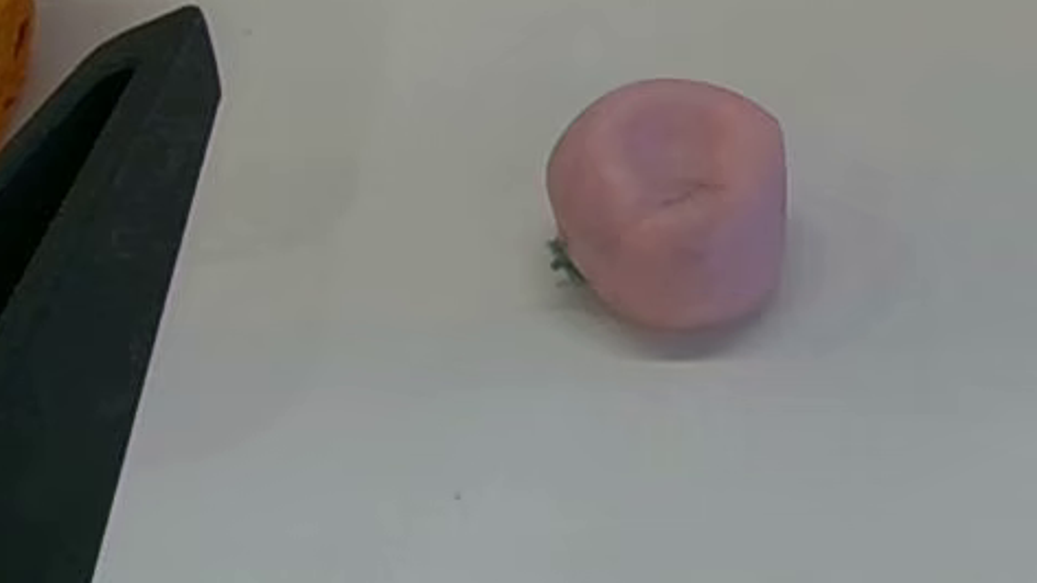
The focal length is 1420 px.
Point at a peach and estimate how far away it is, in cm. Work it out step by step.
Location: (665, 176)
Opposite edges: (665, 79), (665, 329)
Size in the image = 329 - 79 = 250 px
Real size ~ 6.4 cm
Distance from the camera = focal length * real size / size in the image = 1420 * 6.4 / 250 = 36.4 cm
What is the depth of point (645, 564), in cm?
31.7
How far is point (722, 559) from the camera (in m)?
0.318
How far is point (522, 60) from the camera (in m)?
0.462
